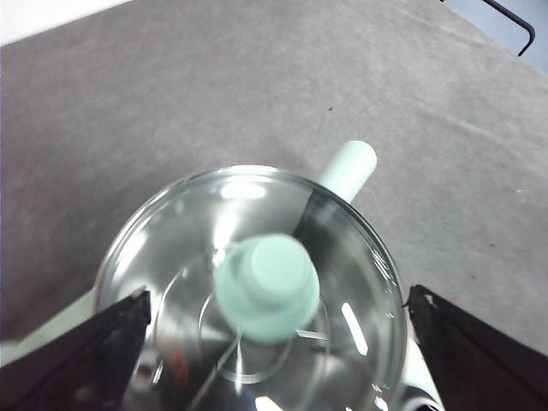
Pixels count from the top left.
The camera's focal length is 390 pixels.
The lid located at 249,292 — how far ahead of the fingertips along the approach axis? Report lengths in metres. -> 0.038 m.
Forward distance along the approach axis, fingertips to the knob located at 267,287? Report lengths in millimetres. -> 34 mm.
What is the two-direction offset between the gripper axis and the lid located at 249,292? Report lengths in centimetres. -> 1.4 cm to the left / 2.2 cm down.
